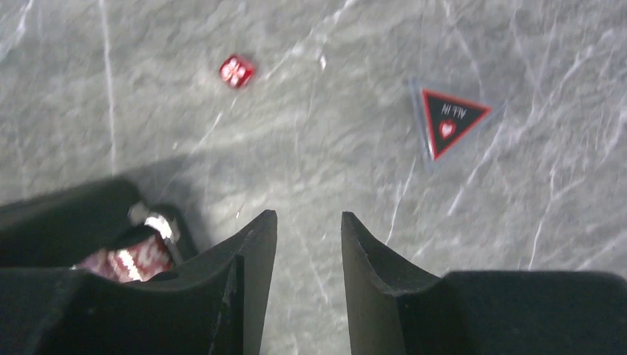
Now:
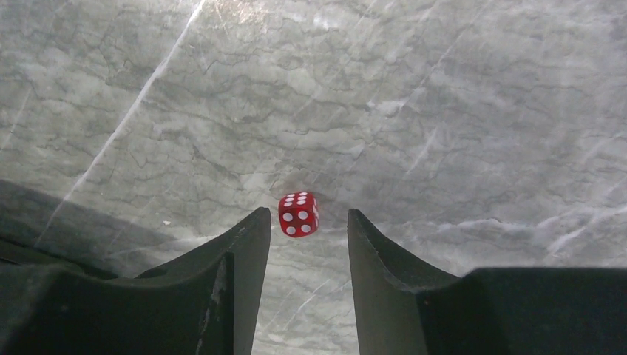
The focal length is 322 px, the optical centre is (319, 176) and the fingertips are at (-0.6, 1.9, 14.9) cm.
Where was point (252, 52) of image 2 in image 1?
out of view
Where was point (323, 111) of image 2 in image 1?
out of view
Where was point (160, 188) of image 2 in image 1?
[156, 123]
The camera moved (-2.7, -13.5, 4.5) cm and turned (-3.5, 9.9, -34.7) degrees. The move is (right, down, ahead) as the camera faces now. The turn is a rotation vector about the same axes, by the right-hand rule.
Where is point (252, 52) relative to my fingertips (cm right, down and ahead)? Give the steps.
Match in image 1: out of view, so can't triangulate
Depth by eye ≈ 14.6 cm
Right of the camera = (x - centre x) × depth / focal length = (252 - 319) × 14.6 / 322 = -3.0 cm
Down from the camera = (y - centre y) × depth / focal length = (52 - 176) × 14.6 / 322 = -5.6 cm
From the fingertips = (right, down, depth) - fingertips = (-3.0, -5.6, 14.6) - (-0.6, 1.9, 14.9) = (-2.4, -7.5, -0.3) cm
Would the fingertips close on that exact spot? no
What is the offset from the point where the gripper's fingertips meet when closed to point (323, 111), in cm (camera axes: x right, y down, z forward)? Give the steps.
Match in image 1: out of view, so can't triangulate
Depth by eye ≈ 15.4 cm
Right of the camera = (x - centre x) × depth / focal length = (323 - 319) × 15.4 / 322 = 0.2 cm
Down from the camera = (y - centre y) × depth / focal length = (111 - 176) × 15.4 / 322 = -3.1 cm
From the fingertips = (right, down, depth) - fingertips = (0.2, -3.1, 15.4) - (-0.6, 1.9, 14.9) = (0.8, -5.0, 0.5) cm
Would the fingertips close on that exact spot? no
